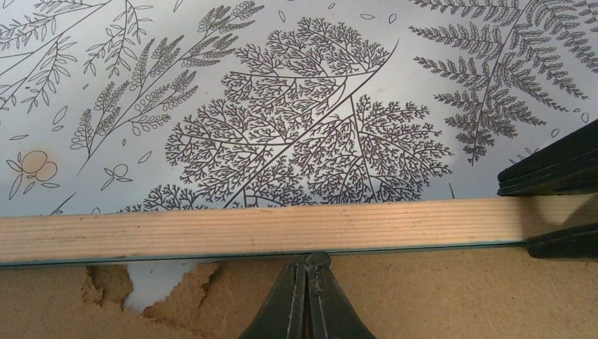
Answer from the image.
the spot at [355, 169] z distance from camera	124 mm.
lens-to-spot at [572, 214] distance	98 mm.
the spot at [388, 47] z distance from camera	144 mm.
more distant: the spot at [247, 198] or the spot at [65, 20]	The spot at [65, 20].
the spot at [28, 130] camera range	129 mm.
